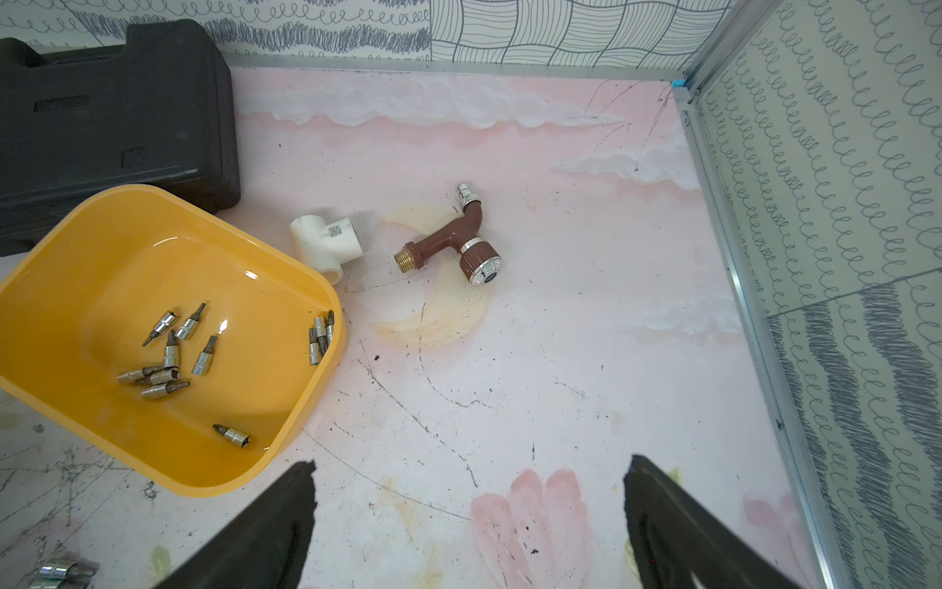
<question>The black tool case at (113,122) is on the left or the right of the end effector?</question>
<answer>Confirmed: left.</answer>
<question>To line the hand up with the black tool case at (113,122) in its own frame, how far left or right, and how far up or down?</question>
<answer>You'd move 32.0 cm left and 8.0 cm up.</answer>
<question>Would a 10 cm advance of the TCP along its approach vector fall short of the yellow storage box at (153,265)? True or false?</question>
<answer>true</answer>
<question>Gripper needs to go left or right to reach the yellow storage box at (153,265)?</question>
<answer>Left.</answer>
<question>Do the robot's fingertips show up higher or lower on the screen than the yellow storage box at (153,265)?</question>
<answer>In the photo, the robot's fingertips appear lower than the yellow storage box at (153,265).</answer>
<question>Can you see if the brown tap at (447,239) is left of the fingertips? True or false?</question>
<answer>true</answer>
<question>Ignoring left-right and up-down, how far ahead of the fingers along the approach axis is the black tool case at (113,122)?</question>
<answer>Looks like 26.0 cm.</answer>
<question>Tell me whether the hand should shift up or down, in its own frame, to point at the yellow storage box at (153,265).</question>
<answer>Shift down.</answer>
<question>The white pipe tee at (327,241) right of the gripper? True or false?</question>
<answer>false</answer>
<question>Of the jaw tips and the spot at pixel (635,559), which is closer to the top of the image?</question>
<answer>The jaw tips are closer to the top edge than the spot at pixel (635,559).</answer>
